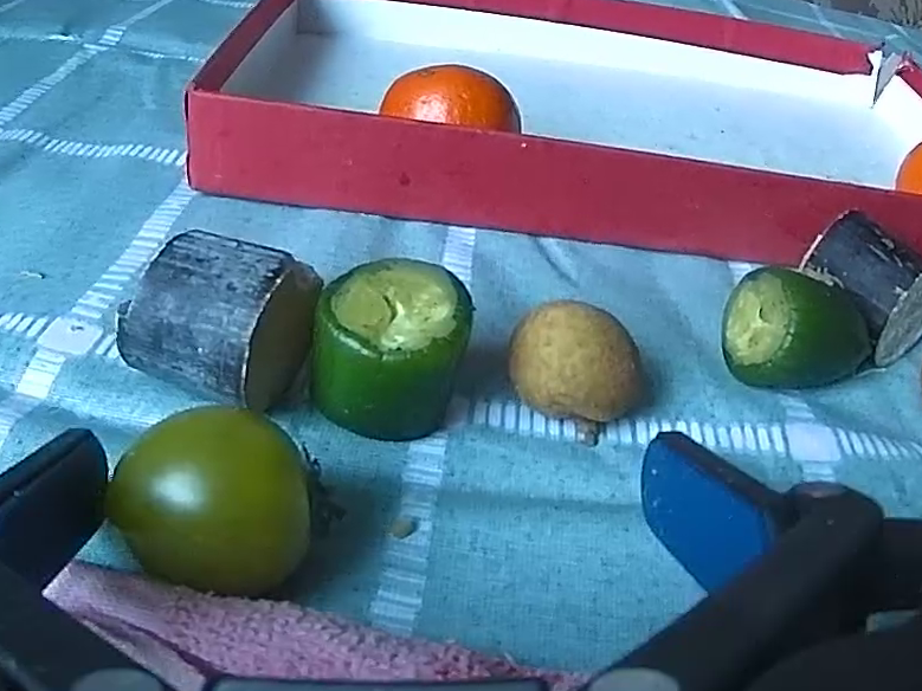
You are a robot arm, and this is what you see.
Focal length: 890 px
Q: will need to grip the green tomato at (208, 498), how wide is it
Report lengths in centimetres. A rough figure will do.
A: That'd be about 3 cm.
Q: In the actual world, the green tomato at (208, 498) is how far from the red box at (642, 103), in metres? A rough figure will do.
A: My estimate is 0.30 m.
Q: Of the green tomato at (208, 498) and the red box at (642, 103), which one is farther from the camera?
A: The red box is further.
